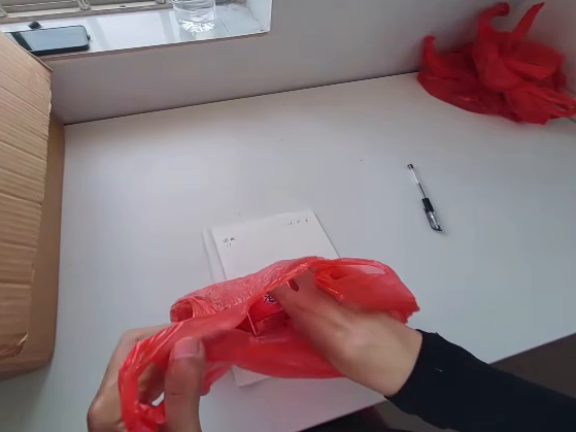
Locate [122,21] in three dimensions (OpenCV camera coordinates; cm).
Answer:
(-29.2, -45.1, 47.0)

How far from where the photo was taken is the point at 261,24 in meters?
0.468

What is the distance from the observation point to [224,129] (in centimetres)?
54.5

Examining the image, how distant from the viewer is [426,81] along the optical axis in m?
0.650

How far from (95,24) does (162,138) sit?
0.948 ft

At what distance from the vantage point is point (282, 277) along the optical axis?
0.273 meters

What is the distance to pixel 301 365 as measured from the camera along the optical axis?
11.76 inches

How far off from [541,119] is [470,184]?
24.7cm

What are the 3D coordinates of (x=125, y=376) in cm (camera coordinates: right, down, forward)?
(-7.8, 9.8, 16.9)

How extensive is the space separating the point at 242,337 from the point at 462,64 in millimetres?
735

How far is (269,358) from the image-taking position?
29.3cm

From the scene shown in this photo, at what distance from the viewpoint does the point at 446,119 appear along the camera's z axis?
0.610 m

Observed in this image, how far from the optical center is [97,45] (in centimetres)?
49.8

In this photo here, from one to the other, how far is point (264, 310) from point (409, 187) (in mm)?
318

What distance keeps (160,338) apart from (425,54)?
74.6cm

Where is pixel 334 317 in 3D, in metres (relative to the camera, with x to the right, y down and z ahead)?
(0.034, 0.101, 0.286)

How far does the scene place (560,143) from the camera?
23.47 inches
